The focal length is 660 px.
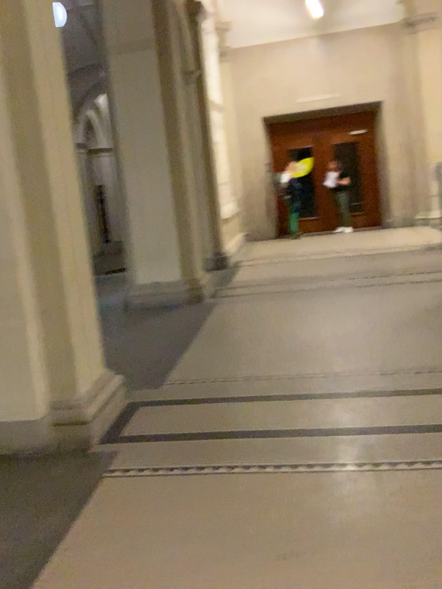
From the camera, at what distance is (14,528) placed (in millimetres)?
3079

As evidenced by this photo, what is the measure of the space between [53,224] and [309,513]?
7.34 ft

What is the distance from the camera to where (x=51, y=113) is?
3.90 m

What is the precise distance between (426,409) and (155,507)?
178 centimetres

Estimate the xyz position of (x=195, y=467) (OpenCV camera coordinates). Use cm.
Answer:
(-13, 90, 350)

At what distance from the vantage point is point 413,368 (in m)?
4.66

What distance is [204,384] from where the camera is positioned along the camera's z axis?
477 cm

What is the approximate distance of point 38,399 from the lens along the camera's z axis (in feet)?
12.8

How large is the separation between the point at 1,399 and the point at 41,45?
2105 millimetres

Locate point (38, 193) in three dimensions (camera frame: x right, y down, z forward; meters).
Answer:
(-1.09, -0.60, 3.88)

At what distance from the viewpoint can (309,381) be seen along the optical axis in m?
4.64

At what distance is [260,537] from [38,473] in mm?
1458

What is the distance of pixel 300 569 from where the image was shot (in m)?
2.54

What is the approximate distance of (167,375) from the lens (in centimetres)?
502

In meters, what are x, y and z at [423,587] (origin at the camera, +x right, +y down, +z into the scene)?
(0.70, 1.01, 2.38)

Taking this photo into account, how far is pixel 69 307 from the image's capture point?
13.6ft
